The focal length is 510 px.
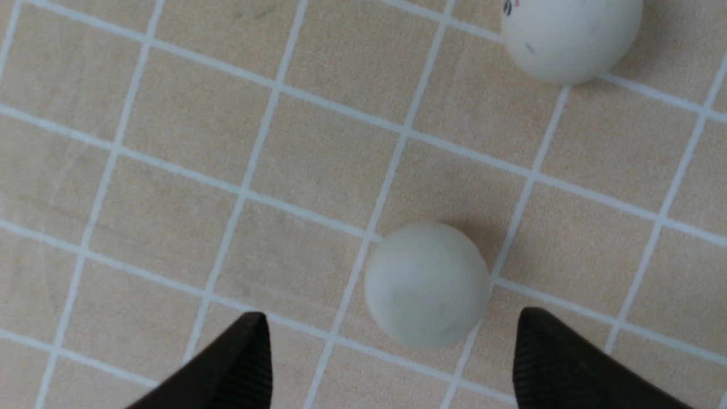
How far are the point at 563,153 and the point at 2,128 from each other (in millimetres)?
202

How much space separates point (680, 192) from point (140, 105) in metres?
0.19

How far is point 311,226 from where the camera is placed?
0.19 meters

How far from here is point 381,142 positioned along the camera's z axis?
184 mm

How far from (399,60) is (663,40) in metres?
0.09

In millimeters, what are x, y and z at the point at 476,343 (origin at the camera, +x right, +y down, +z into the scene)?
(38, 48, 190)

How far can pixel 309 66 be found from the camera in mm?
182

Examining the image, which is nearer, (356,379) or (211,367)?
(211,367)

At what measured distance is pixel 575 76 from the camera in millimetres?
155

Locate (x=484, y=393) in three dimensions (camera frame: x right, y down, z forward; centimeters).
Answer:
(4.1, 6.7, 19.2)

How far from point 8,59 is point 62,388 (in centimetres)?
12.3

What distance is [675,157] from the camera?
182 millimetres

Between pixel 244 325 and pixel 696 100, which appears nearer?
pixel 244 325

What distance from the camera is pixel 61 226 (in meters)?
0.19

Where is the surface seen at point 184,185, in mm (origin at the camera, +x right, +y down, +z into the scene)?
(-69, -10, 187)

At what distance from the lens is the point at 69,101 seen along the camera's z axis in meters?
0.18

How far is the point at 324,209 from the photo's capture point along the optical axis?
18.7cm

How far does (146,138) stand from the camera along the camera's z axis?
0.19 metres

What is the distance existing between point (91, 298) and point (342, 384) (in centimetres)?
9.9

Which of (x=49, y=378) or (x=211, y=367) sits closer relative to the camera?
(x=211, y=367)

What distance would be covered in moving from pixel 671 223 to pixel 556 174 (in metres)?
0.04
